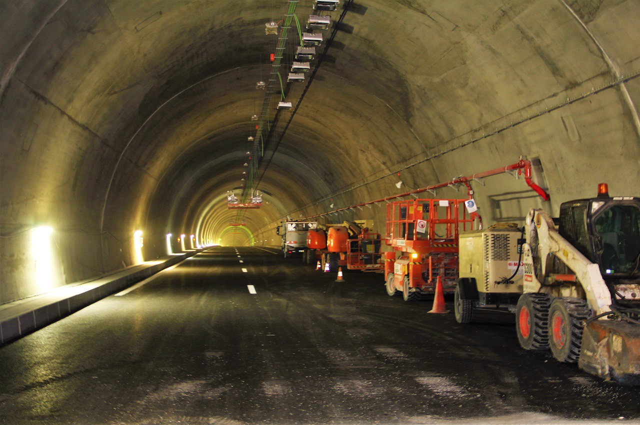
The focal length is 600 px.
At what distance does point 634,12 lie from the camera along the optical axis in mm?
8945

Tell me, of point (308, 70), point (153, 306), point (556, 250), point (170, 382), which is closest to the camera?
point (170, 382)

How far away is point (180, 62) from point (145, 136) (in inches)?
192

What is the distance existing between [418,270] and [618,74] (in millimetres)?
6110

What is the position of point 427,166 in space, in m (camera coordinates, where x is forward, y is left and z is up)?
(19.86, -3.57, 1.52)

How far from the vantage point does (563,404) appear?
5711 mm

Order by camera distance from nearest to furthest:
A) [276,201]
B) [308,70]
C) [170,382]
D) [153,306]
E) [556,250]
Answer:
[170,382], [556,250], [153,306], [308,70], [276,201]

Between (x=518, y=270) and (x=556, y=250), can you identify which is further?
(x=518, y=270)

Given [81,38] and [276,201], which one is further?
[276,201]

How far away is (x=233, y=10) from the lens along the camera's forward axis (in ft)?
45.0

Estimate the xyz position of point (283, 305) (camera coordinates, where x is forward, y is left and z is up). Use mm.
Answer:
(13453, 816, -2089)

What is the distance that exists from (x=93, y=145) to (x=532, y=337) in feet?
39.3

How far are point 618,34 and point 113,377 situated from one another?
8985mm

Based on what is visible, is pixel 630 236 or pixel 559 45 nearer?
pixel 630 236

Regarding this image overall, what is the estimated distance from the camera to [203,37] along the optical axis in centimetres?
1482

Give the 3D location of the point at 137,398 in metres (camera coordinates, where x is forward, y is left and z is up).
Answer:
(5.87, 1.79, -1.82)

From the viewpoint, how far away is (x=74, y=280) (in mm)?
16125

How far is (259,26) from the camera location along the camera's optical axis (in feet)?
50.3

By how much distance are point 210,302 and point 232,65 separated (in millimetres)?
7897

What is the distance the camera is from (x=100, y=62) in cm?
1210

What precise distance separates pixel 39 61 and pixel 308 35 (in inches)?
271

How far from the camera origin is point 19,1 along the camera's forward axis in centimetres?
837

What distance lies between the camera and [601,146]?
436 inches
